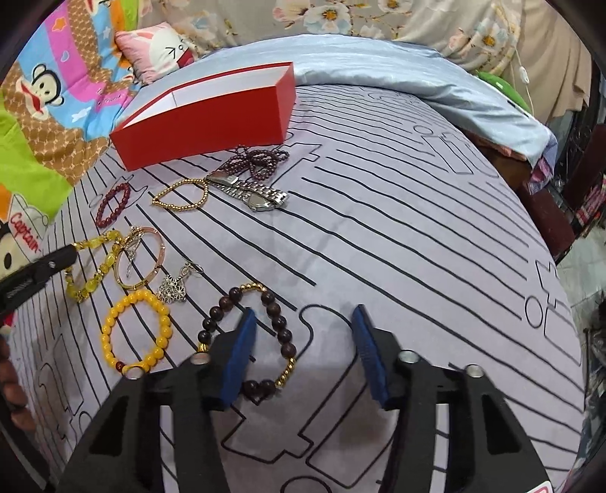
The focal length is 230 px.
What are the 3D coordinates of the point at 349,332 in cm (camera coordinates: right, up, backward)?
(2.4, -4.1, -11.9)

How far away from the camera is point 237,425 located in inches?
3.64

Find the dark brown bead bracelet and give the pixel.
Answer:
(278, 322)

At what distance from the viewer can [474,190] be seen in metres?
0.174

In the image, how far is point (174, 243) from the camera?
16.4 cm

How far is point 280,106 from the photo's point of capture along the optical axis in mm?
201

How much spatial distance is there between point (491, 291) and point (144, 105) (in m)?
0.473

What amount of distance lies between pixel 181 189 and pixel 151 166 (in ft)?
0.319

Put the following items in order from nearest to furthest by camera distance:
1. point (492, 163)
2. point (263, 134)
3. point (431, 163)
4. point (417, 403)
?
1. point (417, 403)
2. point (431, 163)
3. point (263, 134)
4. point (492, 163)

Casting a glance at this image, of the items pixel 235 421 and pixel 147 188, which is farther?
pixel 147 188

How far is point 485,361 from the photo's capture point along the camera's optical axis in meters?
0.098

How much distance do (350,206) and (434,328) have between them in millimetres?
104

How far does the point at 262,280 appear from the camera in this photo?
0.465 feet

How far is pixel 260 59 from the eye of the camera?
48.6 cm

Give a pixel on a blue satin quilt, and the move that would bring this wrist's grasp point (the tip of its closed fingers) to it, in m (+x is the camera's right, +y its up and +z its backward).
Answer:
[378,64], offset (0.181, 0.502, -0.283)

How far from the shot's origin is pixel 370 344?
8.8 cm

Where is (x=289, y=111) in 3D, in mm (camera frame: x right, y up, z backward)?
(-18, 184, -261)

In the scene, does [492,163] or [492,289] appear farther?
[492,163]

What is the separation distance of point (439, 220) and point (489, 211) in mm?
64

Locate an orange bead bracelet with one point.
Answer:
(134, 333)

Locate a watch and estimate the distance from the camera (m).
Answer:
(252,191), 0.183 m
